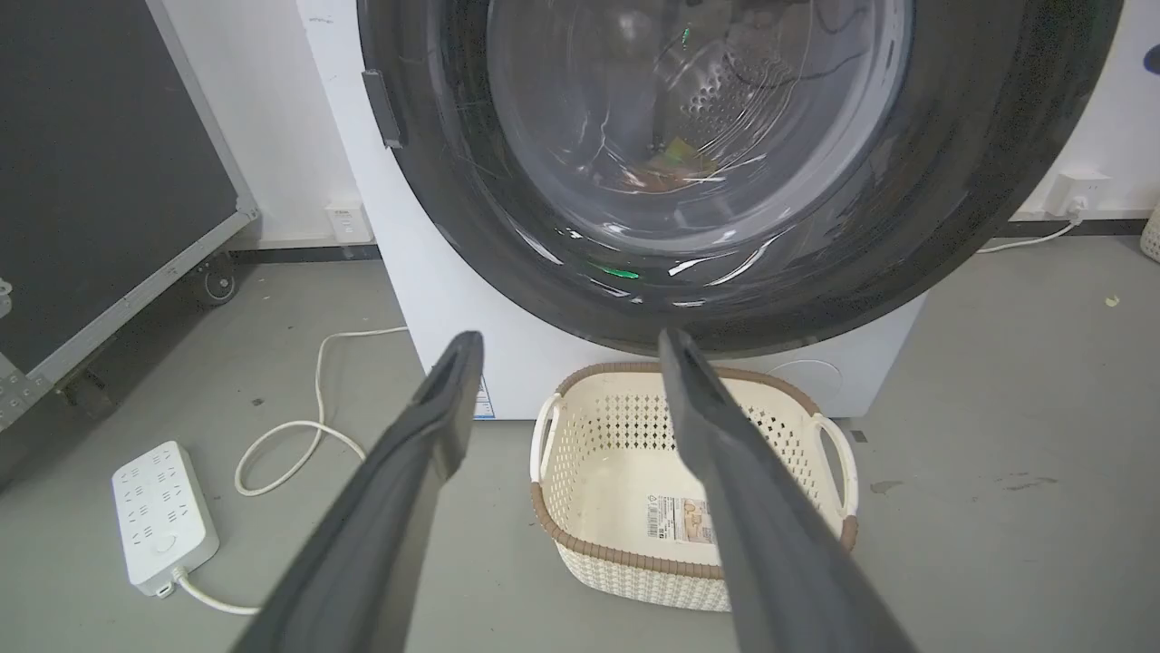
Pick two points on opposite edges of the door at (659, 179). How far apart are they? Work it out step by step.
Real size ≈ 51.4 cm
Opposite edges: (406, 179), (1040, 179)
Size in the image = 1040 - 406 = 634 px
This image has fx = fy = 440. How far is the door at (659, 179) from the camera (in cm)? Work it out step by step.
Distance from the camera = focal length × real size / size in the image = 440 × 51.4 / 634 = 35.7 cm
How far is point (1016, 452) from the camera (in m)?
0.585
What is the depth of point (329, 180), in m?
1.052
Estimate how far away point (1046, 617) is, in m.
0.428
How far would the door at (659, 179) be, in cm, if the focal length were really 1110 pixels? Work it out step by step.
Distance from the camera = focal length × real size / size in the image = 1110 × 51.4 / 634 = 90.0 cm
